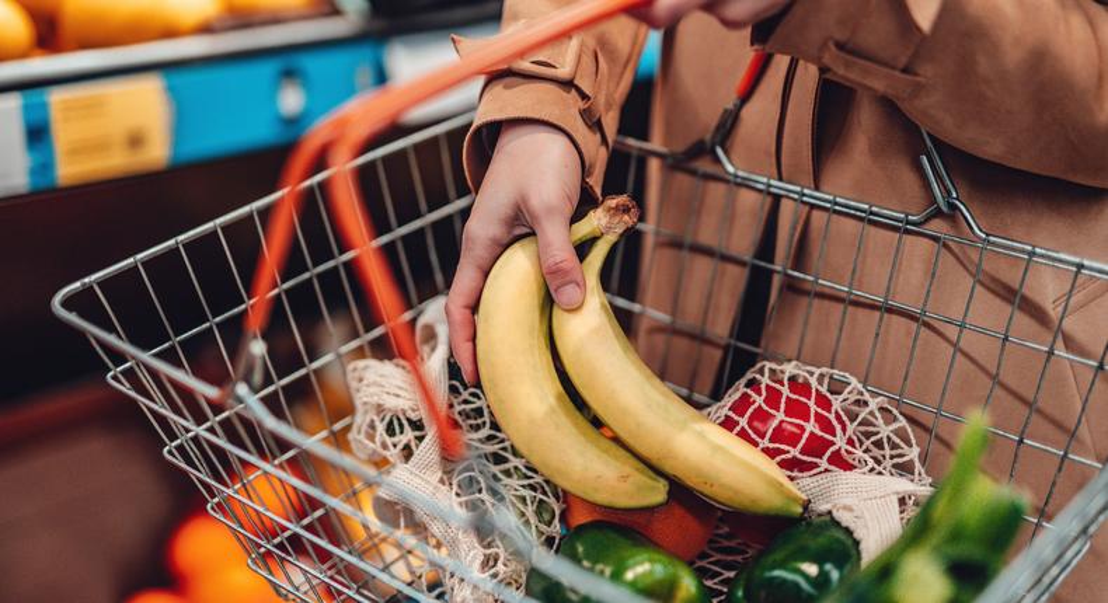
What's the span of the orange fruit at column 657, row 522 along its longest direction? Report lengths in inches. approx. 3 in
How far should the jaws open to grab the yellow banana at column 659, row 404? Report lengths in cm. approx. 4 cm
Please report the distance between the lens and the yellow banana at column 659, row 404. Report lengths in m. approx. 0.69 m
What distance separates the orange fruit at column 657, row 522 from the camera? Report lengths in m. approx. 0.69 m
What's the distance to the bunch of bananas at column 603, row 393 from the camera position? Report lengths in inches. approx. 27 in
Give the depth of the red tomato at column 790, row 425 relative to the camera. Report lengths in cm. approx. 73 cm
